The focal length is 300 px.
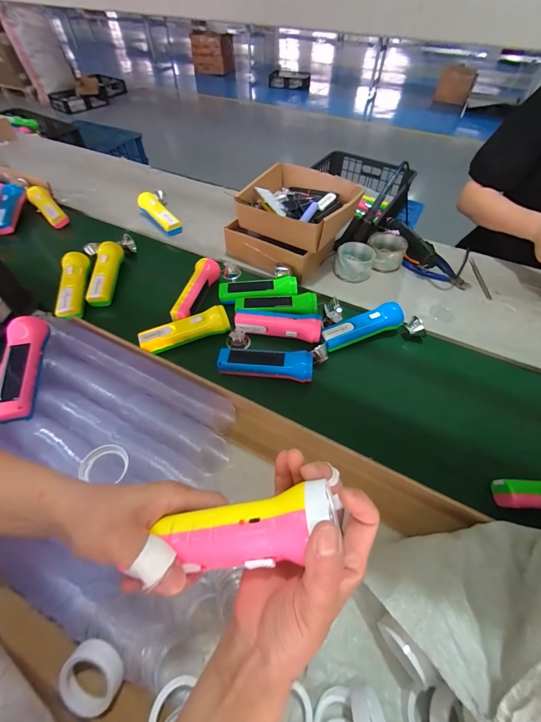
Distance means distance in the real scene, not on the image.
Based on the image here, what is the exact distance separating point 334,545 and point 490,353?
1.757ft

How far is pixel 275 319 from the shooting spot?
1.766 feet

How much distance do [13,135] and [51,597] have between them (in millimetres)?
1592

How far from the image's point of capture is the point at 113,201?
2.816 ft

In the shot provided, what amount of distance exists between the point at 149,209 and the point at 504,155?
896 millimetres

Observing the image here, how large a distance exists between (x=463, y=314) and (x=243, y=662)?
0.639m

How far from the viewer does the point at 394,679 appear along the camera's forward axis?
1.048 feet

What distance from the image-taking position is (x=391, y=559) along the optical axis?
33.8 cm

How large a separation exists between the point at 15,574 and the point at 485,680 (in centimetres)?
45.5

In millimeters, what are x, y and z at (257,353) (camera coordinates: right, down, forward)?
(-22, -18, 507)

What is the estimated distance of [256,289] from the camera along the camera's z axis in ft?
1.959

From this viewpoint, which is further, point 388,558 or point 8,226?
point 8,226

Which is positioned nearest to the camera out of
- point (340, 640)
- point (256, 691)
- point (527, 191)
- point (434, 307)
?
point (256, 691)

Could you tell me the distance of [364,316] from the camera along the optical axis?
1.821 ft

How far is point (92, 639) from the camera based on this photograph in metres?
0.311

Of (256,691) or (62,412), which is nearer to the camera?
(256,691)

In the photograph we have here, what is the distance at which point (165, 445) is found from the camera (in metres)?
0.428

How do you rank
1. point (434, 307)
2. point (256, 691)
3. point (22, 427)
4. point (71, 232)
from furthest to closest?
point (71, 232)
point (434, 307)
point (22, 427)
point (256, 691)

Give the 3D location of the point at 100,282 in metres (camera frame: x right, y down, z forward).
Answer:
(-0.343, -0.163, 0.596)

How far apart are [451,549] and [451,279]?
0.548 meters

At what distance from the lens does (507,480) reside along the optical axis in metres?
0.397

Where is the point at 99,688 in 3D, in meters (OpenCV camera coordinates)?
(-0.164, 0.311, 0.315)

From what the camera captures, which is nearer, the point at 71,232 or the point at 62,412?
the point at 62,412
